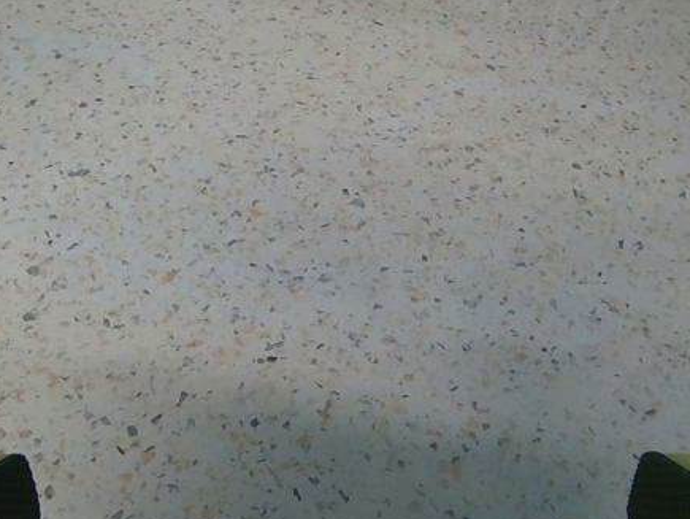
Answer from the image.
1. Is it the case that the surface at <197, 211> lies farther from the camera than the surface at <522, 34>? Answer in JSON.
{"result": false}
2. Check if the surface at <606, 478> is closer to camera than the surface at <503, 48>. Answer in JSON.
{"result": true}
3. How far does the surface at <522, 34> sit from the surface at <606, 478>? Report lengths in centimeters. Answer in JSON.
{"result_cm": 21.3}
4. For the surface at <340, 243> and the surface at <76, 461>, how much farther from the camera is the first? Report lengths in centimeters. Answer in JSON.
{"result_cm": 5.3}
5. how far between the surface at <197, 211> and the surface at <76, 461>
Report lengths in centimeters. Answer in JSON.
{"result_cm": 9.1}
6. What's the spatial distance between the surface at <340, 243> and the surface at <503, 48>? Report lengths in centimeters. Answer in JSON.
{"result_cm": 14.5}
7. depth of the surface at <257, 0>
Report lengths in centimeters. Answer in JSON.
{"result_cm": 29.8}
